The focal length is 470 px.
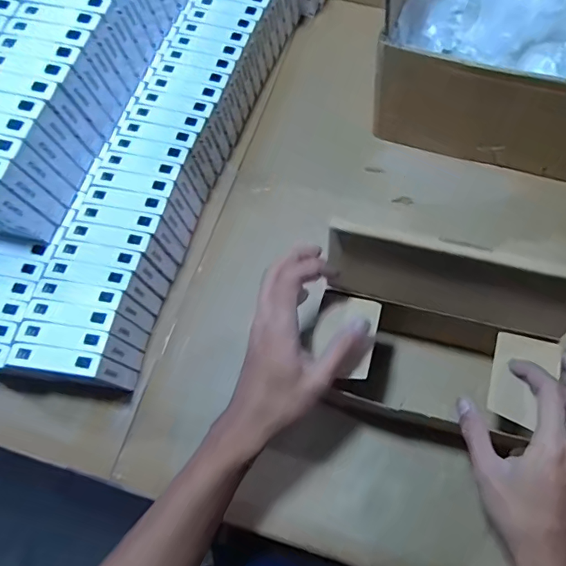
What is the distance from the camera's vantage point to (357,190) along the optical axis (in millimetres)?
583

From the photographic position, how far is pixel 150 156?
51.7 cm

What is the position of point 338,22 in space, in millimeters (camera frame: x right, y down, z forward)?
(74, -340, 604)

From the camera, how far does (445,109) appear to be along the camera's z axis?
0.51 meters

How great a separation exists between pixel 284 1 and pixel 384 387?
49.9 cm

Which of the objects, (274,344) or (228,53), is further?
(228,53)

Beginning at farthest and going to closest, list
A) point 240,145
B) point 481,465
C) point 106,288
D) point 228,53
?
point 240,145 → point 228,53 → point 106,288 → point 481,465

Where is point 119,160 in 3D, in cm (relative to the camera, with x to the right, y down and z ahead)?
(-17.4, -13.2, 52.7)

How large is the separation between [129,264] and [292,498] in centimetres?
28.0

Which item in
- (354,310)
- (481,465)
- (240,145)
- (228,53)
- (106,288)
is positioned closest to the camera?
(481,465)

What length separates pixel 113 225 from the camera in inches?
19.54

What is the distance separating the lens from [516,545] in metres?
0.32

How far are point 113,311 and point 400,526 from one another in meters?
0.34

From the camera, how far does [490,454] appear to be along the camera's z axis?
34.6cm

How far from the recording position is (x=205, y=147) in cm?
54.6

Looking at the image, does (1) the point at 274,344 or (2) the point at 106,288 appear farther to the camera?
(2) the point at 106,288

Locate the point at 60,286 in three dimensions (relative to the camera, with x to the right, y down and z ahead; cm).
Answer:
(-21.4, 0.4, 48.2)

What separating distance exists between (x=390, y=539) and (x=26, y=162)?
47.9 cm

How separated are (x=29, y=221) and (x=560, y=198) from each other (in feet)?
1.93

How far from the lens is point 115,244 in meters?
0.48

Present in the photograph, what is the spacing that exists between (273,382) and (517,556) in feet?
0.70

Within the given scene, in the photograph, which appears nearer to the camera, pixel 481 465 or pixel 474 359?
pixel 481 465

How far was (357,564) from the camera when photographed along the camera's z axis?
436mm
